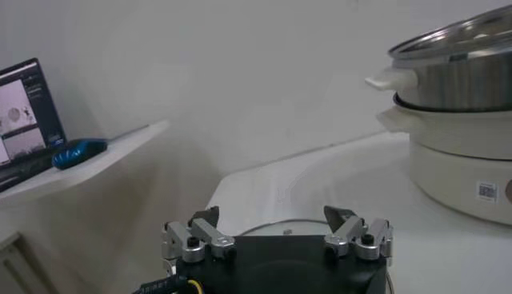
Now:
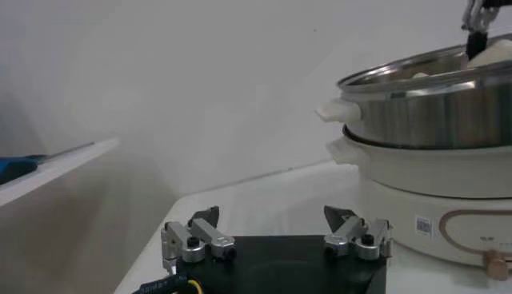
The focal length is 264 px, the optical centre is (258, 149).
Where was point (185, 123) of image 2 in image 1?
[228, 104]
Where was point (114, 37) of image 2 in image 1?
[159, 24]
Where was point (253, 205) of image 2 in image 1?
[298, 180]
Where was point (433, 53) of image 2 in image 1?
[496, 11]
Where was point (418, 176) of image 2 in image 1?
[481, 140]
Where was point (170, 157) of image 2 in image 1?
[214, 137]
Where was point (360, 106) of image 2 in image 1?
[416, 72]
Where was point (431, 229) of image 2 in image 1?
[496, 194]
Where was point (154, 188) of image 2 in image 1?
[201, 167]
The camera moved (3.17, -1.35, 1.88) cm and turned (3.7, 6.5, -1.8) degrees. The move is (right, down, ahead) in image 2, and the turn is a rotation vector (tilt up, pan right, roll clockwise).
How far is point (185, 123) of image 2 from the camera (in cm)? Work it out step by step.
Same point in image 1: (228, 104)
Lens distortion: small
Without the rotation = (228, 104) rotated by (-3.7, -6.5, 1.8) degrees = (199, 119)
Parallax in x = 199 − 185 = 14 px
Pixels from centre = 199 − 258 = -59 px
Depth = (focal length × move right − pixels from centre × move ahead) ÷ parallax = (264 × 3.17 − (-59) × 1.88) ÷ 14 = (836.88 − (-110.92)) ÷ 14 = 947.8 ÷ 14 = 67.7 cm
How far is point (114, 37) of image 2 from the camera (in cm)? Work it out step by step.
Same point in image 1: (159, 24)
Lens distortion: small
Without the rotation = (159, 24) rotated by (-3.7, -6.5, 1.8) degrees = (131, 35)
Parallax in x = 131 − 114 = 17 px
Pixels from centre = 131 − 258 = -127 px
Depth = (focal length × move right − pixels from centre × move ahead) ÷ parallax = (264 × 3.17 − (-127) × 1.88) ÷ 17 = (836.88 − (-238.76)) ÷ 17 = 1075.64 ÷ 17 = 63.3 cm
